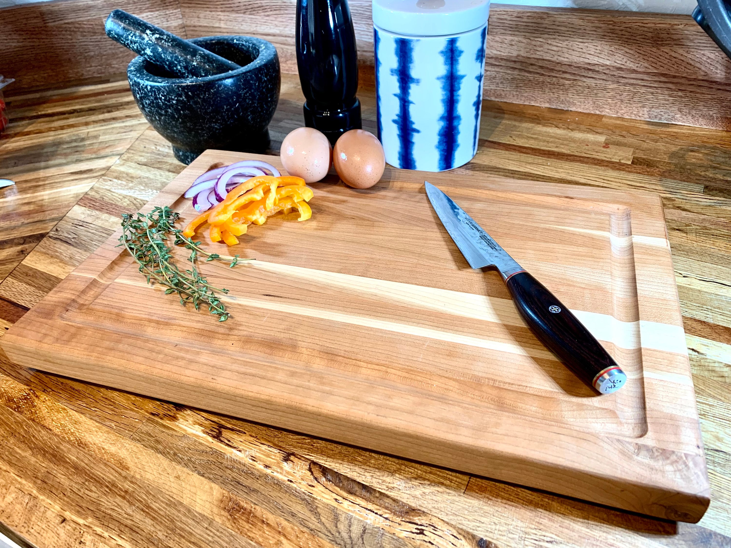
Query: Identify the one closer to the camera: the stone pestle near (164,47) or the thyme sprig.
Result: thyme sprig
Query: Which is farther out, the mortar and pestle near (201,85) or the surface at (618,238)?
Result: mortar and pestle near (201,85)
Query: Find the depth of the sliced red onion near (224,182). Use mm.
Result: 647
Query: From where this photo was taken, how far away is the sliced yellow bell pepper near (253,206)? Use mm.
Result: 621
